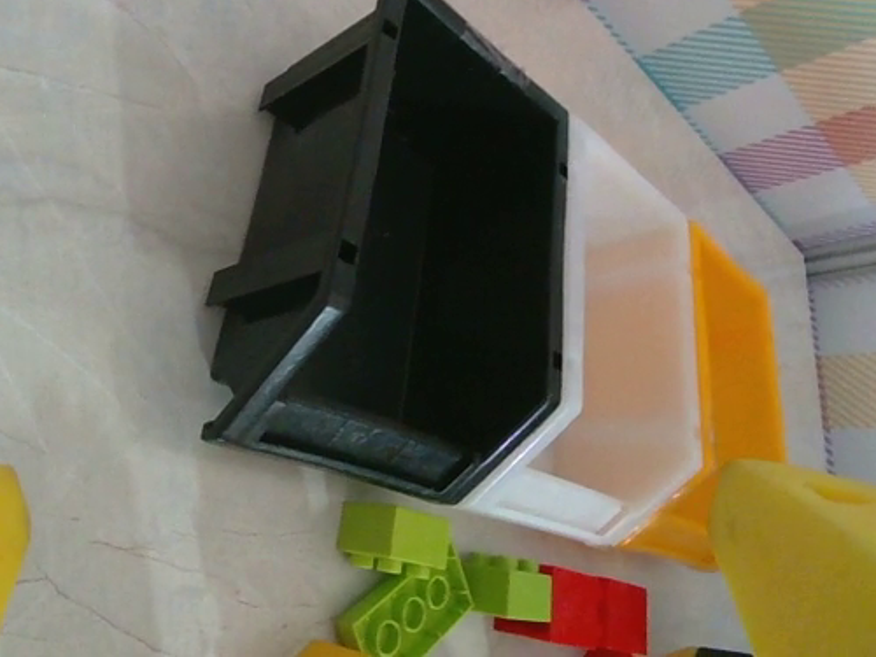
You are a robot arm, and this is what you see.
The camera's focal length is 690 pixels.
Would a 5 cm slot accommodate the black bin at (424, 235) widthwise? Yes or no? no
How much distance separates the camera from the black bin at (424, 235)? about 35.1 cm
